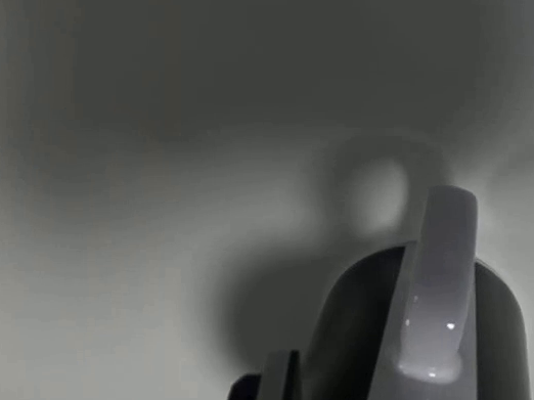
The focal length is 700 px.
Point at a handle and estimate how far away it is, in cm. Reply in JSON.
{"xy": [440, 287], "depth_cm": 19.5}
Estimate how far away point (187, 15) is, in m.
0.25
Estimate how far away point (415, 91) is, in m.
0.25
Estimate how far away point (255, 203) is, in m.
0.29
